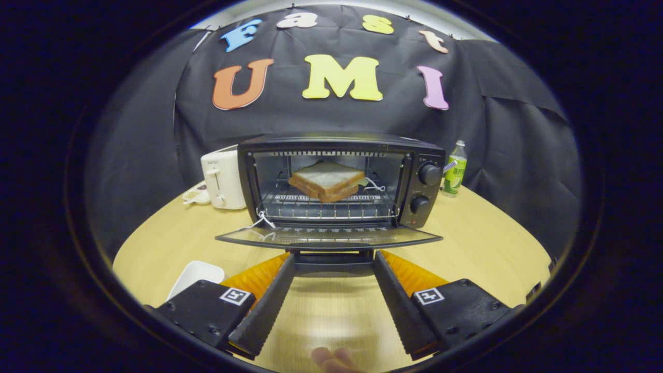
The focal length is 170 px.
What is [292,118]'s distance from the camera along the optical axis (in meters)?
0.576

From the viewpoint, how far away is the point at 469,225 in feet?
0.999

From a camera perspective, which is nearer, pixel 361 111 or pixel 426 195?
pixel 426 195

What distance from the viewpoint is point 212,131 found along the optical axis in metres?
0.533

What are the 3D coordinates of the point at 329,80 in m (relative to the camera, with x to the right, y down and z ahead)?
(-0.027, -0.518, 0.542)

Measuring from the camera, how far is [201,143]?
1.778 feet

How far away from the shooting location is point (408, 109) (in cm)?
58.9

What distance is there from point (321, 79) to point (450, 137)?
2.233 ft

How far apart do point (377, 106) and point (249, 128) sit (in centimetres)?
52.9

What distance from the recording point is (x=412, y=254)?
0.247 metres

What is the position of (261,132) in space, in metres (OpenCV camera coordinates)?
(-0.294, -0.256, 0.575)

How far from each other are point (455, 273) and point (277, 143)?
1.183 feet

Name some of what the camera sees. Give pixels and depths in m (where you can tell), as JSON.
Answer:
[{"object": "wire rack", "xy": [331, 207]}, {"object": "small dish", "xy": [197, 195], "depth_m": 0.384}, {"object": "black toaster oven", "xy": [342, 181]}, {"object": "green bottle", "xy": [455, 169]}, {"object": "white plate", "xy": [197, 274]}, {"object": "white pop-up toaster", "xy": [222, 178], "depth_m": 0.311}]

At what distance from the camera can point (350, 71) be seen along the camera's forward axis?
1.751 feet

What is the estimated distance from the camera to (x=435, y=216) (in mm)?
352

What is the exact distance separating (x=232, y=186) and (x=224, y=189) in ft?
0.086

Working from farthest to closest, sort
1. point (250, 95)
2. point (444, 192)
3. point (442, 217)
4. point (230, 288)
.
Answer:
1. point (250, 95)
2. point (444, 192)
3. point (442, 217)
4. point (230, 288)

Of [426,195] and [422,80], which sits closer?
[426,195]
